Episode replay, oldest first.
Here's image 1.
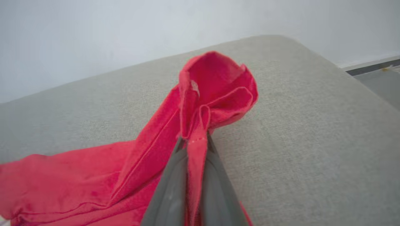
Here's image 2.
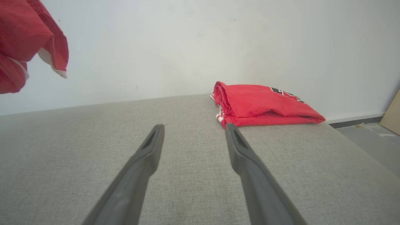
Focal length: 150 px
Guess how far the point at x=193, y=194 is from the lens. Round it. ~19 cm
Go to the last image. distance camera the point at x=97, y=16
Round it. ~46 cm
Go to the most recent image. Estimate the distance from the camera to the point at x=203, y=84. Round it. ~61 cm
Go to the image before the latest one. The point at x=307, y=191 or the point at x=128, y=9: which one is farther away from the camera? the point at x=128, y=9
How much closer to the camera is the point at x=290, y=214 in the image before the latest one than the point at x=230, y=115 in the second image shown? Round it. 17 cm
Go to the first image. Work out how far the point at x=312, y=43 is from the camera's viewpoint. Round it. ~52 cm
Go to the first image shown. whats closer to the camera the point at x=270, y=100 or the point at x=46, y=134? the point at x=270, y=100
